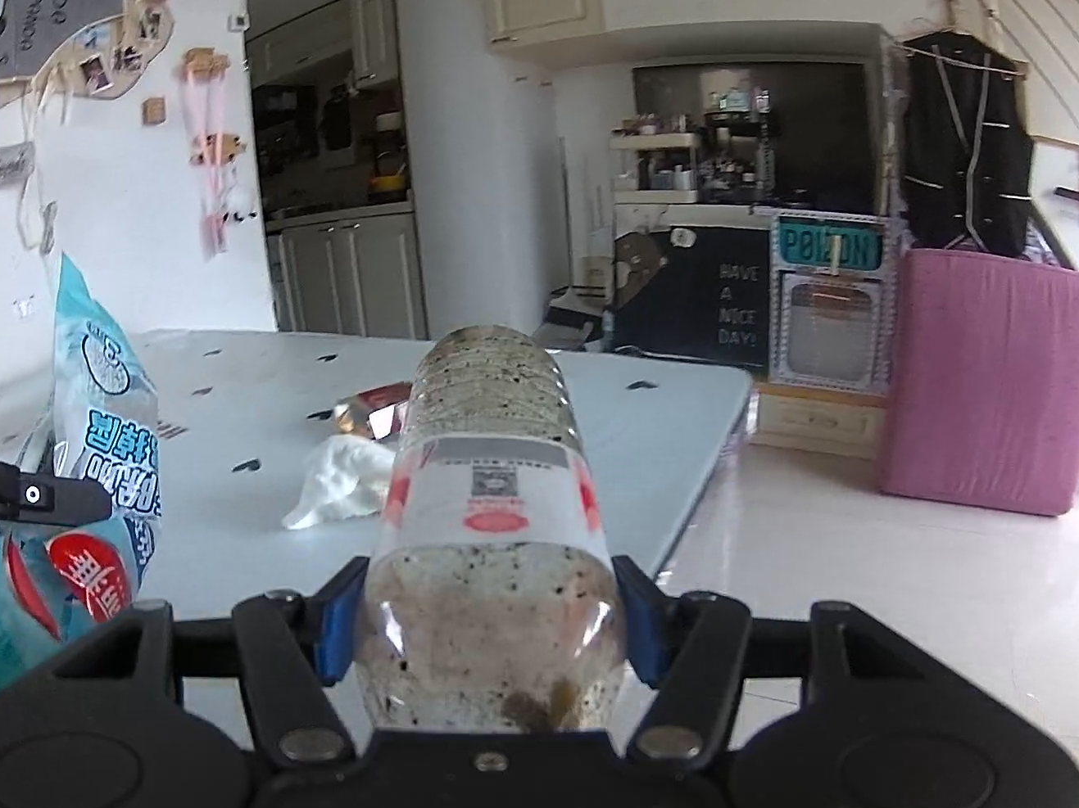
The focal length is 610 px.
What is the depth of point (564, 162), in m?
2.555
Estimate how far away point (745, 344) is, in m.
2.038
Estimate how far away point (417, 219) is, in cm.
254.0
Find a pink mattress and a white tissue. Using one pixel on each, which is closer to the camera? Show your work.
Pink mattress: at (999, 357), depth ≈ 131.9 cm
White tissue: at (348, 471), depth ≈ 38.1 cm
Depths: 38.1 < 131.9
Closer: white tissue
